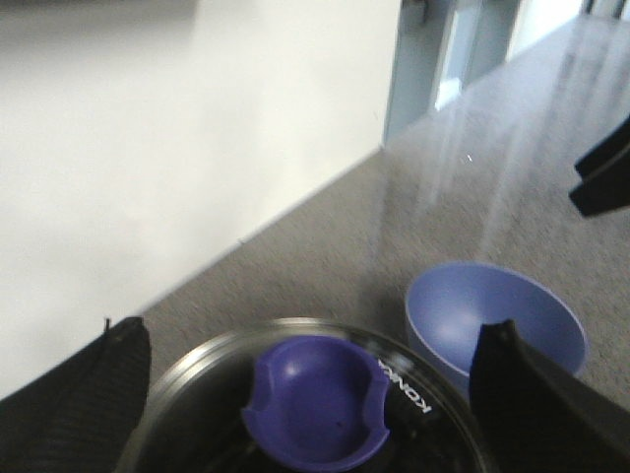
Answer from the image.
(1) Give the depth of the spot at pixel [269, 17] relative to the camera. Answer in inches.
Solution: Around 19.1 inches.
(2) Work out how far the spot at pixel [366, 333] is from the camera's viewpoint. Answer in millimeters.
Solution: Around 279 millimeters.
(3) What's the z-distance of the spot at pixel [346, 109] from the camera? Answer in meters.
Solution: Around 0.684 meters.
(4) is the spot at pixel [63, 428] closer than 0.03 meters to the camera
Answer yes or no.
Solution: No.
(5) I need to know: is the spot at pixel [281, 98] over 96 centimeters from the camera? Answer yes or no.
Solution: No.
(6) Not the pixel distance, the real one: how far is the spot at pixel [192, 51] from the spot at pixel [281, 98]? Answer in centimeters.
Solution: Around 14.3 centimeters.
